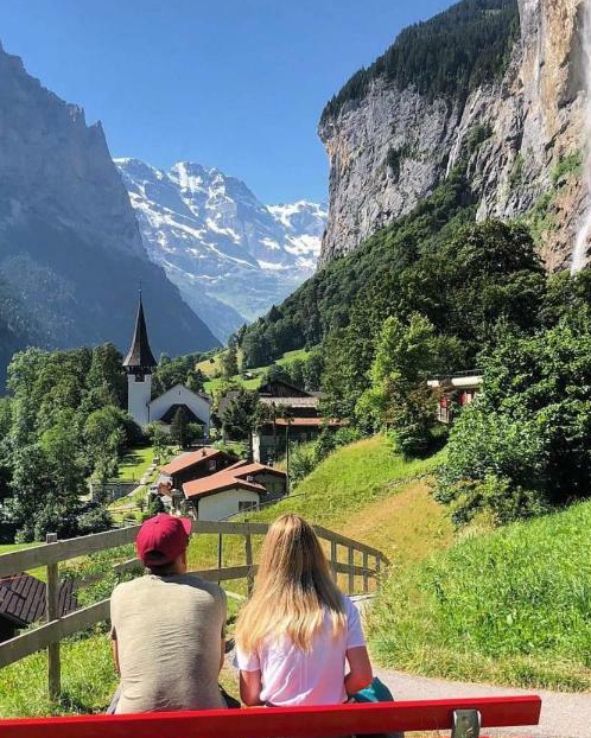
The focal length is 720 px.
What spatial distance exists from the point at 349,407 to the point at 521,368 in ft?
123

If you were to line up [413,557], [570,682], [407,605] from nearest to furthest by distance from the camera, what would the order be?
[570,682]
[407,605]
[413,557]

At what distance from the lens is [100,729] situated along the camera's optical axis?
2.95 m

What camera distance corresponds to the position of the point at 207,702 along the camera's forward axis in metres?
3.51

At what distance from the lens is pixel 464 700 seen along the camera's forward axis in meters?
3.40

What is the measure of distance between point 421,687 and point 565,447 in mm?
12875

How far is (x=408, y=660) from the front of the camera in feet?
24.4

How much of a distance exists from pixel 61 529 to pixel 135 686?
5967 centimetres

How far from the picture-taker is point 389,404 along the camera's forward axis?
39.2m

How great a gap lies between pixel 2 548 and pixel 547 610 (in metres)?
54.2

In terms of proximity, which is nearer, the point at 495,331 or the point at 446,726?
the point at 446,726

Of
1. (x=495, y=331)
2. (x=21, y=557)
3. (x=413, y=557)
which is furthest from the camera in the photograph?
(x=495, y=331)

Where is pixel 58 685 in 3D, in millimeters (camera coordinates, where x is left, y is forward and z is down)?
(1933, 5758, 2586)

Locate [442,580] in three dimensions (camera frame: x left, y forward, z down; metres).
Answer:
(-2.03, 10.21, 2.96)

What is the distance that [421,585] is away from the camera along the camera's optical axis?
10.8 m

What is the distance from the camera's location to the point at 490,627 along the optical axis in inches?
309

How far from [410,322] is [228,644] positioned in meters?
46.9

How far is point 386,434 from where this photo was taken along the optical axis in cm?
4187

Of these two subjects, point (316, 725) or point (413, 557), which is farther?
point (413, 557)

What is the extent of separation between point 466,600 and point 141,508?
55.3 metres

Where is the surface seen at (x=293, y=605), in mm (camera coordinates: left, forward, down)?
(12, 3777, 1241)

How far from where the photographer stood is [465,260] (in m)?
62.3

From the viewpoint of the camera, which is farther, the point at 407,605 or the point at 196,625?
the point at 407,605
